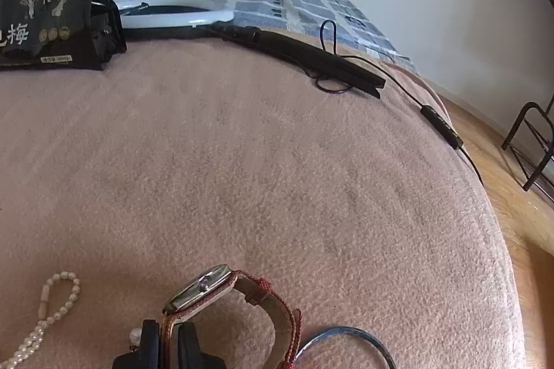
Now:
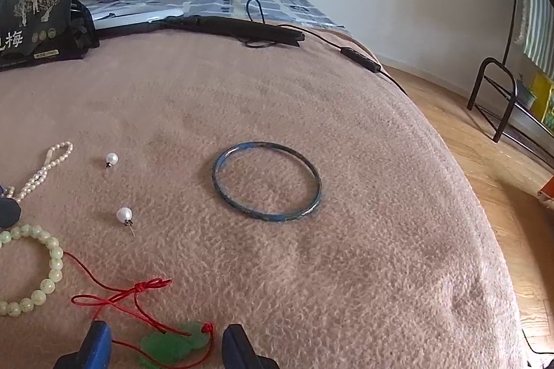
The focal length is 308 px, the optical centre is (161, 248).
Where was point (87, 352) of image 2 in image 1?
on the gripper
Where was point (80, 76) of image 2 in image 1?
[96, 109]
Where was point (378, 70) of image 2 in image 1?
[458, 145]
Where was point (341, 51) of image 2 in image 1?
[422, 111]
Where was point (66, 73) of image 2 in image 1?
[78, 98]
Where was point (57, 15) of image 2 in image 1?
[73, 9]
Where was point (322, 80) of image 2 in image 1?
[413, 174]
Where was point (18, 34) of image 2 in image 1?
[23, 27]
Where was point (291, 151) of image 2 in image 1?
[378, 344]
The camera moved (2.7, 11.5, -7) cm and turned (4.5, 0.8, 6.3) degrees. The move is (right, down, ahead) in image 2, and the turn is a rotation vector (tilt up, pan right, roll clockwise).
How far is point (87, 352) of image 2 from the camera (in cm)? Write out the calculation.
In image 1: it moves with the camera, so can't triangulate
Depth by eye ≈ 9.5 cm
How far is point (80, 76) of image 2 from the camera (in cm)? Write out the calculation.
In image 1: (96, 109)
Lens distortion: too large to triangulate
Depth by eye ≈ 32.7 cm
